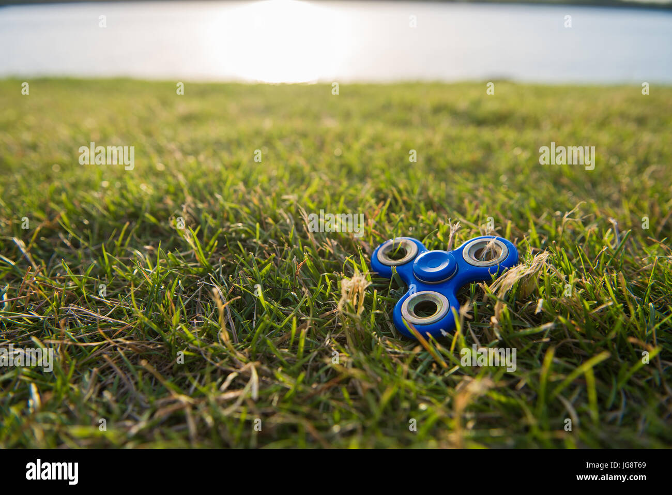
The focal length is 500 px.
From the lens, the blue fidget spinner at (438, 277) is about 9 inches away.
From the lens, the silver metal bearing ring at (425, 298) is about 9 inches away.
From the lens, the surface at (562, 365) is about 8 inches away.
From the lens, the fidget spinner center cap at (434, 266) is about 9 inches away.
